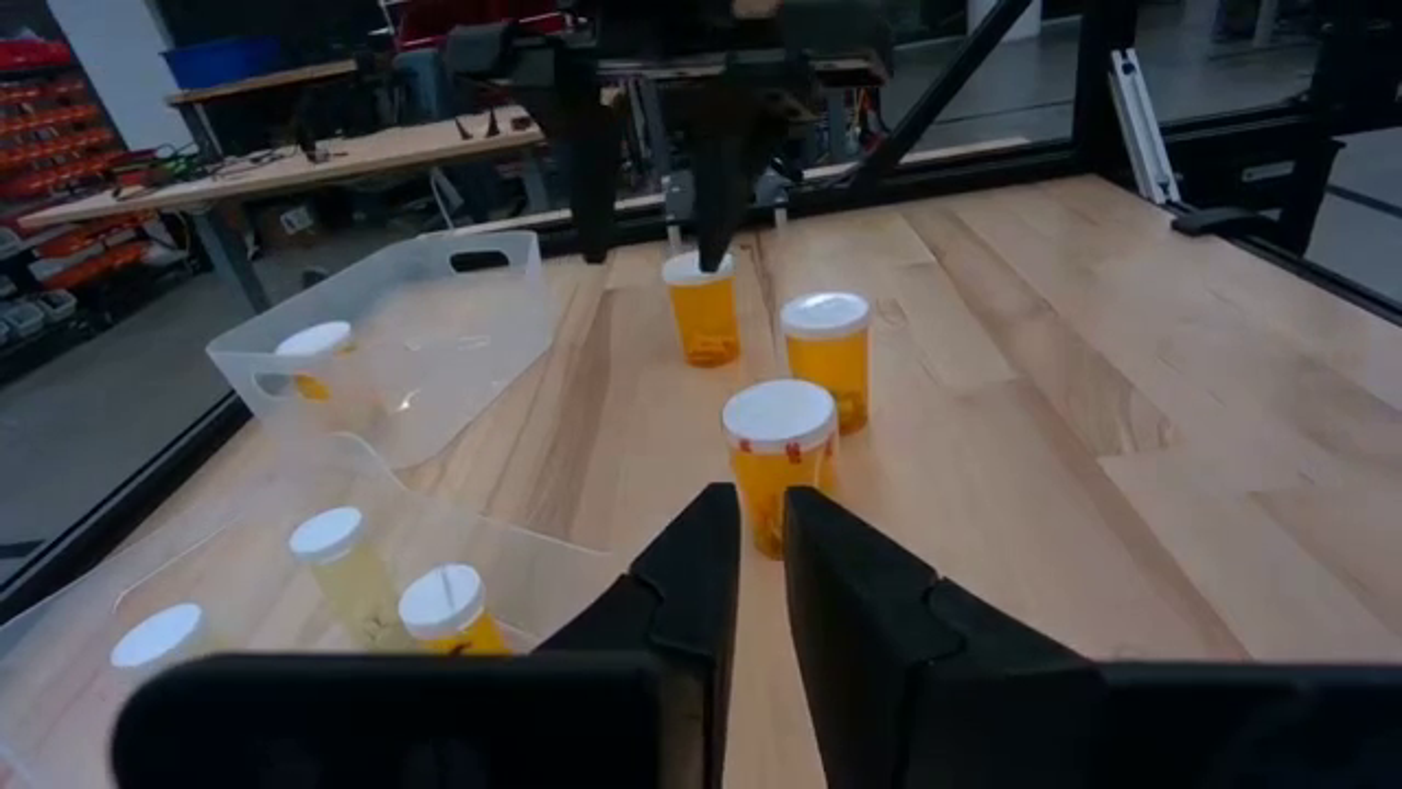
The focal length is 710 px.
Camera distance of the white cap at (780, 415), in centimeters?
Its depth is about 28.5 cm.

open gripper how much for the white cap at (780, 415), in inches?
That'd be about 1.8 in.

